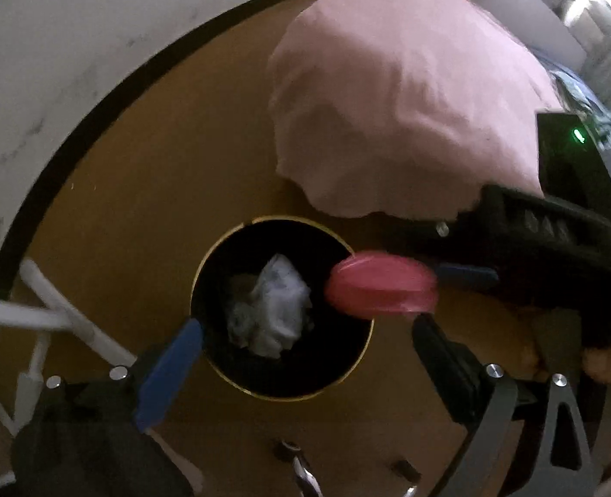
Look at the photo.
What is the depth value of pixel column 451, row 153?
26.9 cm.
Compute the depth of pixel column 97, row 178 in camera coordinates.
48.0 cm.
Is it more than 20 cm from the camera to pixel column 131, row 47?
Yes.
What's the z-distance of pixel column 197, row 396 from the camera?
41.5 cm.
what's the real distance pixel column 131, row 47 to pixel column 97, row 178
37.7 cm.
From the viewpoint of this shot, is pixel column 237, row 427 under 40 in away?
Yes.
